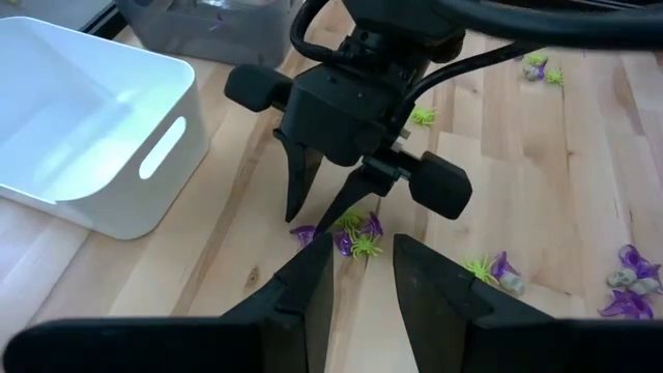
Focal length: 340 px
(1) What's the straight-line gap from fingertip to the tiny pale skull near (623, 278)? Report lengths in centimeters. Digits only.
Solution: 28.2
